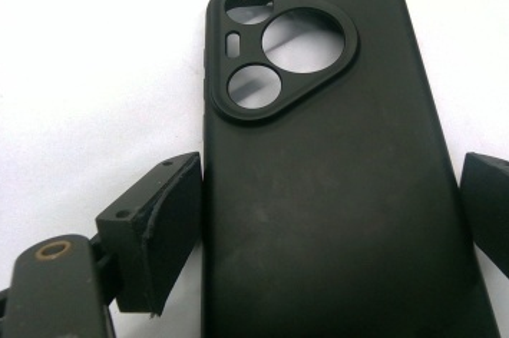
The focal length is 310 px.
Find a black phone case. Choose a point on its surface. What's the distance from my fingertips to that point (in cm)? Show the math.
Where the fingertips would meet: at (326, 171), depth ≈ 11.2 cm
Black phone case: at (339, 257), depth ≈ 7.9 cm
Forward = object depth - fingertip depth = 7.9 - 11.2 = -3.3 cm
Right of the fingertips ≈ 0.0 cm
Down from the fingertips ≈ 2.1 cm
Total distance = √(forward² + right² + down²) = √((-3.3)² + 0.0² + 2.1²) = 3.9 cm
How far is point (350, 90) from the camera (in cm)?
10.6
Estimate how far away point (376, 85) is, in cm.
10.7
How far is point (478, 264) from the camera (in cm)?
7.9
